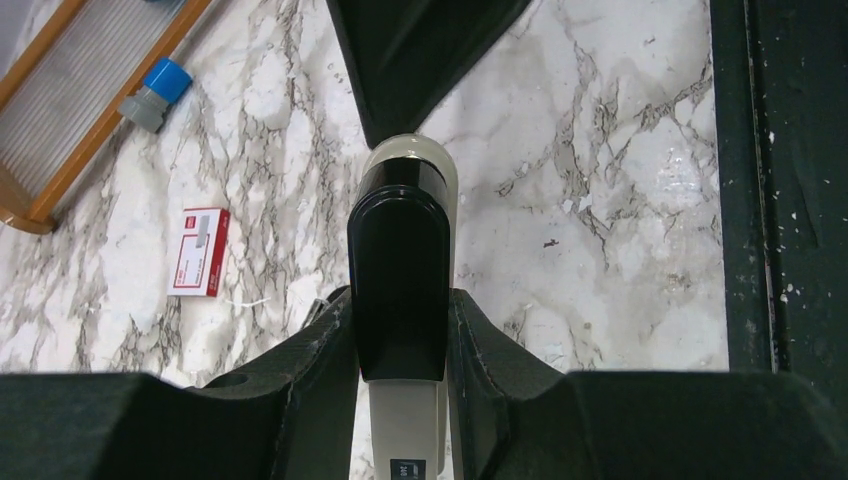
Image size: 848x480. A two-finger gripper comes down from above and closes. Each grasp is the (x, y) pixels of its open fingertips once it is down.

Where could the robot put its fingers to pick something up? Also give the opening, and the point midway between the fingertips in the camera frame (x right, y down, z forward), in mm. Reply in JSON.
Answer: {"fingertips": [[184, 304], [207, 204]], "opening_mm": 82, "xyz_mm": [-185, 7, 343]}

